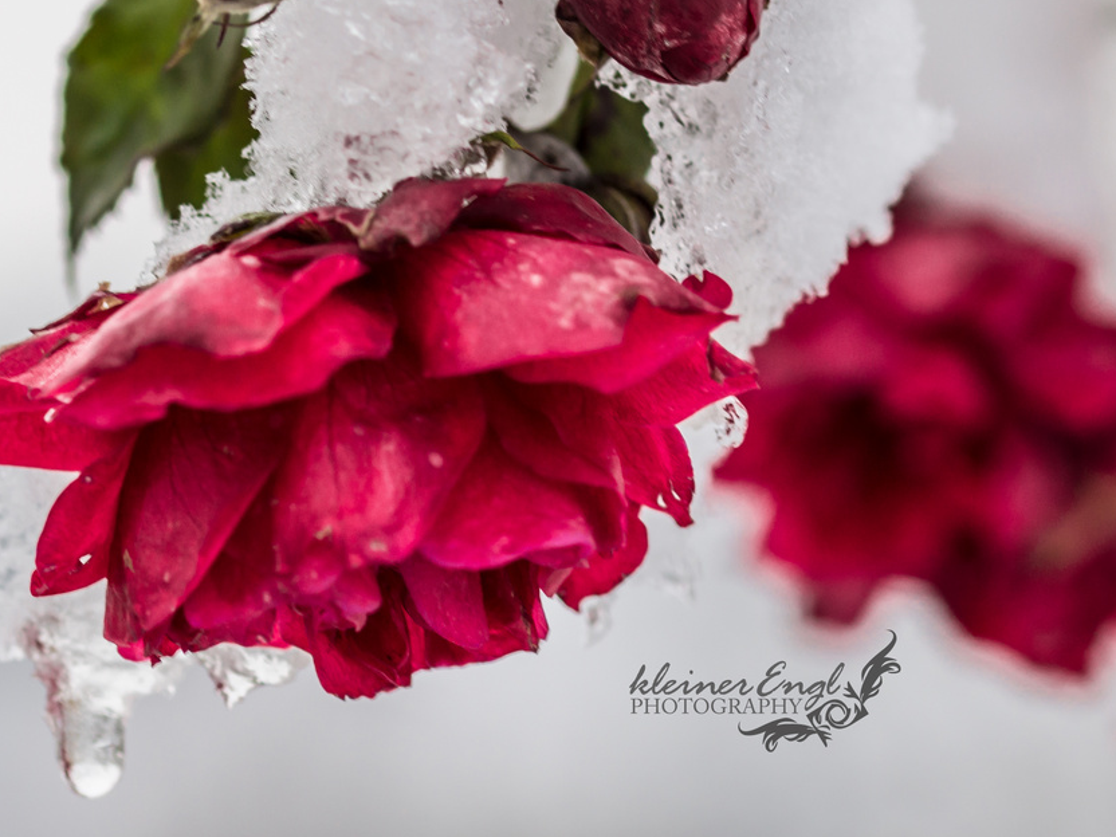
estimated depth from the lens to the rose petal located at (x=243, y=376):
15 cm
